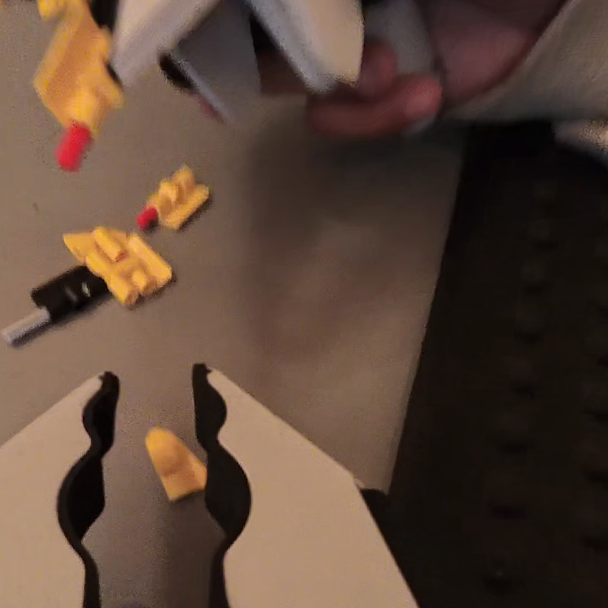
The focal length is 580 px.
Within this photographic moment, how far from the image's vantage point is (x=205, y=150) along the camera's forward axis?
0.890 feet

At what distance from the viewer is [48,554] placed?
0.07 meters

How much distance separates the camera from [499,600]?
0.501 ft

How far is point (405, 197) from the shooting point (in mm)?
278

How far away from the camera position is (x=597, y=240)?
25.1 centimetres

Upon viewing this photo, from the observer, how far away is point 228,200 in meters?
0.25

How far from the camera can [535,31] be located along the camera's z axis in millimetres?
254

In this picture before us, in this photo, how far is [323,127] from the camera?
0.786 ft

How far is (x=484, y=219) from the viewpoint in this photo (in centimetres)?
25.4
